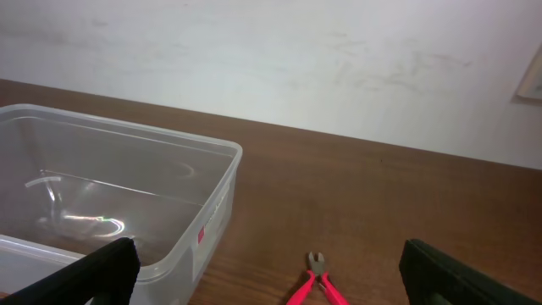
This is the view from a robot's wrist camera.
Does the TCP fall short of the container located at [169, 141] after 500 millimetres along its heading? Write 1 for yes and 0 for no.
0
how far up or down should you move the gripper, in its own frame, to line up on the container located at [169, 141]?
down 55 millimetres
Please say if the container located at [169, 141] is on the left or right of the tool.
left
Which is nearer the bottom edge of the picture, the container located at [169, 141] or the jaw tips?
the jaw tips
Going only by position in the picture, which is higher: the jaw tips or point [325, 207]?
point [325, 207]
